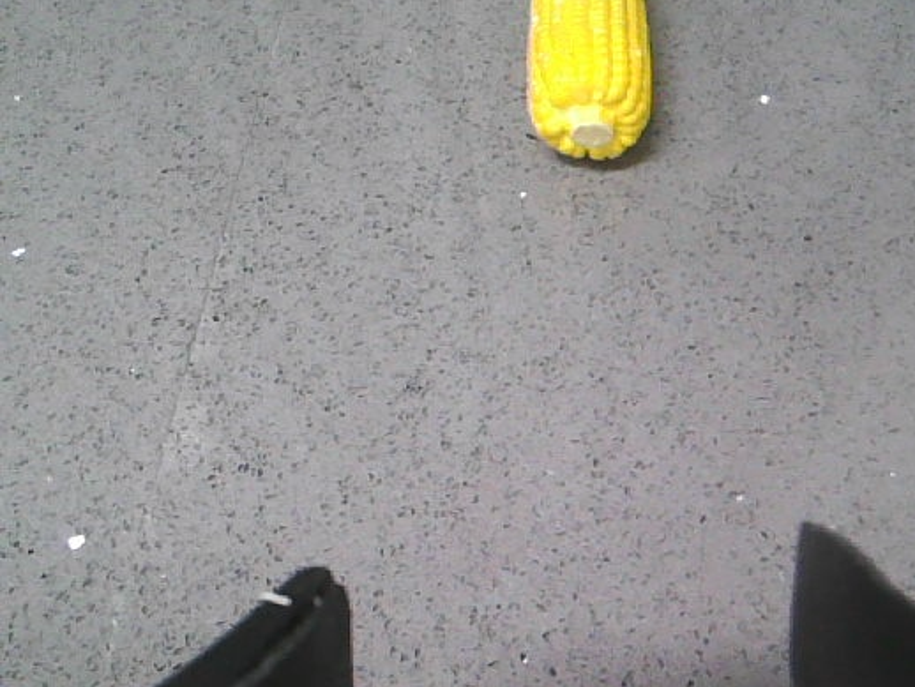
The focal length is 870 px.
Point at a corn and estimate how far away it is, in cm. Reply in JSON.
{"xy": [590, 53], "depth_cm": 34.7}
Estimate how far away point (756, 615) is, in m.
0.275
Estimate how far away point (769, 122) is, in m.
0.387
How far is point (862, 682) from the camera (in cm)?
9.4
